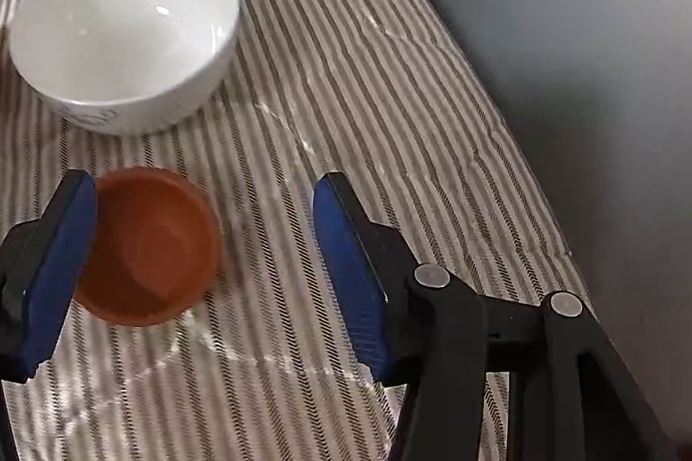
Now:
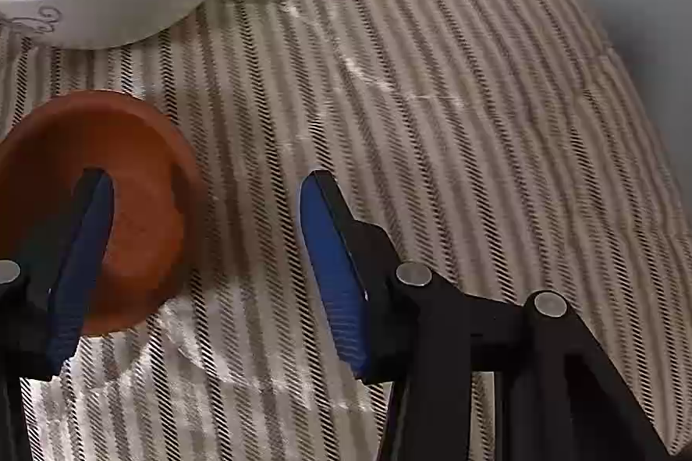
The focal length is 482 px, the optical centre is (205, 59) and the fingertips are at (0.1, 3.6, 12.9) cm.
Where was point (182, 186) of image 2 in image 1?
[199, 231]
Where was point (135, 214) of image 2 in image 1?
[165, 249]
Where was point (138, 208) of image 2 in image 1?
[168, 245]
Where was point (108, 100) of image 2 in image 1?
[141, 173]
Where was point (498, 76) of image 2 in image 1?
[411, 150]
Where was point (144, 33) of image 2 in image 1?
[163, 125]
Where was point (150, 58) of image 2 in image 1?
[164, 142]
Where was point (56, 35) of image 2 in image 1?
[104, 127]
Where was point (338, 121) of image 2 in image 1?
[298, 184]
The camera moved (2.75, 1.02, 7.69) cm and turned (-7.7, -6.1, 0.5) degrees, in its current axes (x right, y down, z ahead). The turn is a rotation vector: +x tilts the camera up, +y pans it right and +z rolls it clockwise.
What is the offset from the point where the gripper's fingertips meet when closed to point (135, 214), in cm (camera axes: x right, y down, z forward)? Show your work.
Match in image 1: (165, 249)
Lens distortion: small
With the camera's turn undone = (165, 249) rotated by (7.7, 6.1, -0.5) degrees = (218, 177)
Disparity in x = 218 − 135 = 83 px
Pixels from centre = 218 − 205 = 13 px
Depth = (focal length × move right − pixels from centre × move ahead) / disparity = (482 × 2.75 − 13 × 7.69) / 83 = (1325.5 − 99.97) / 83 = 1225.53 / 83 = 14.8 cm
Right of the camera ≈ -2.3 cm
Down from the camera ≈ 5.0 cm
Offset = (right, down, depth) − fingertips = (-2.3, 5.0, 14.8) − (0.1, 3.6, 12.9) = (-2.4, 1.4, 1.9) cm
Would closing now pinch that exact spot? maybe
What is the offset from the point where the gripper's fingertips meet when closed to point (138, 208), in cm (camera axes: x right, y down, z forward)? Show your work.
Match in image 1: (168, 245)
Lens distortion: small
With the camera's turn undone = (168, 245) rotated by (7.7, 6.1, -0.5) degrees = (221, 174)
Disparity in x = 221 − 138 = 83 px
Pixels from centre = 221 − 205 = 16 px
Depth = (focal length × move right − pixels from centre × move ahead) / disparity = (482 × 2.75 − 16 × 7.69) / 83 = (1325.5 − 123.04) / 83 = 1202.46 / 83 = 14.5 cm
Right of the camera ≈ -2.1 cm
Down from the camera ≈ 4.7 cm
Offset = (right, down, depth) − fingertips = (-2.1, 4.7, 14.5) − (0.1, 3.6, 12.9) = (-2.2, 1.1, 1.6) cm
Would closing now pinch that exact spot? maybe
